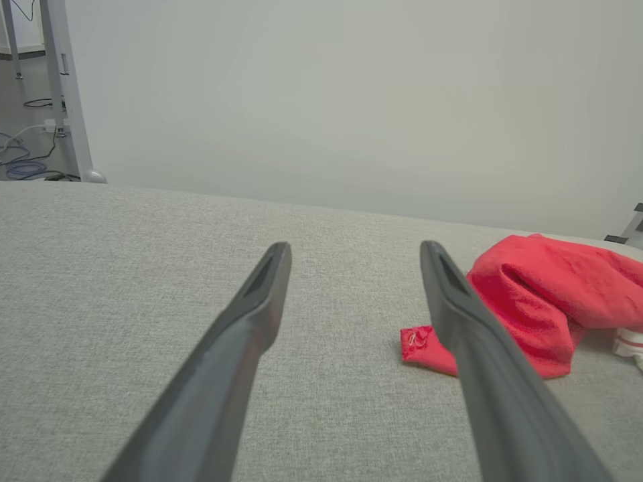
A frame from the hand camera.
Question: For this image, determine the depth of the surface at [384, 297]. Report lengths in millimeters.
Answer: Approximately 296 millimeters.

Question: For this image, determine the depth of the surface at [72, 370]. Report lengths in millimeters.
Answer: Approximately 204 millimeters.

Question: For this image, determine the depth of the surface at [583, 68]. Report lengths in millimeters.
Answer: Approximately 524 millimeters.

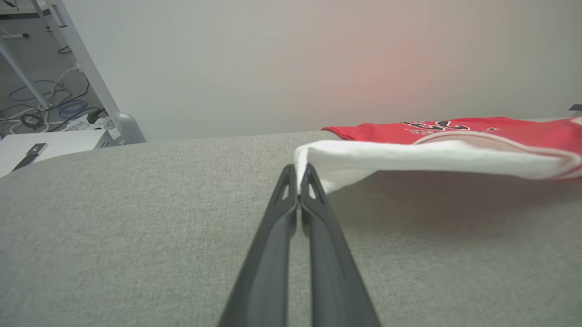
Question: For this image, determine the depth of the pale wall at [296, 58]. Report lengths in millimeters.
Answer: Approximately 416 millimeters.

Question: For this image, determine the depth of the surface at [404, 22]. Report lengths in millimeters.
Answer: Approximately 382 millimeters.

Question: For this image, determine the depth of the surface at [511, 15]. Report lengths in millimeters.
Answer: Approximately 378 millimeters.

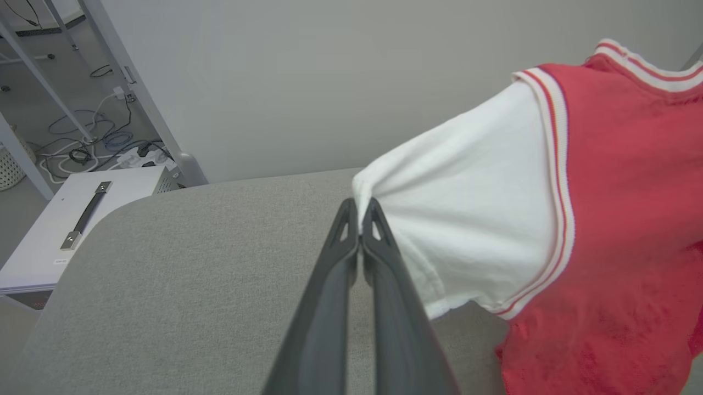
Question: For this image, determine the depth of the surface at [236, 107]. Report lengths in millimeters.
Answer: Approximately 560 millimeters.

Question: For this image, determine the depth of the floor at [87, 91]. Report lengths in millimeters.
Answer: Approximately 1337 millimeters.

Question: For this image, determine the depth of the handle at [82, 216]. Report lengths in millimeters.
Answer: Approximately 602 millimeters.

